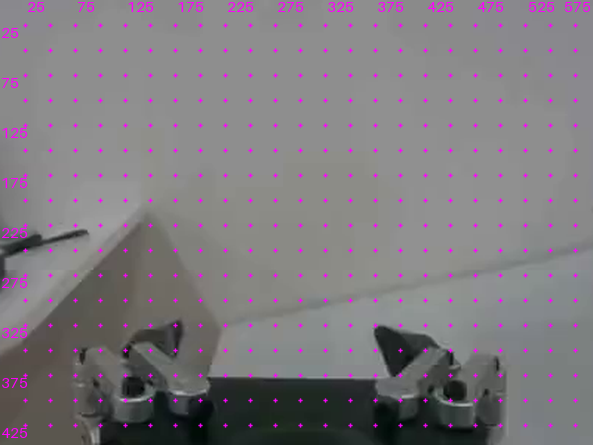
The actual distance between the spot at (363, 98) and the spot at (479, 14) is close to 16.1 cm.
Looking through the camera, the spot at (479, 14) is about 58.1 cm away.
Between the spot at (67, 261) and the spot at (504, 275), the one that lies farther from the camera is the spot at (504, 275).
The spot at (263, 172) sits 64.3 cm from the camera.
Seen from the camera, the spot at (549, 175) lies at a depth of 63.9 cm.
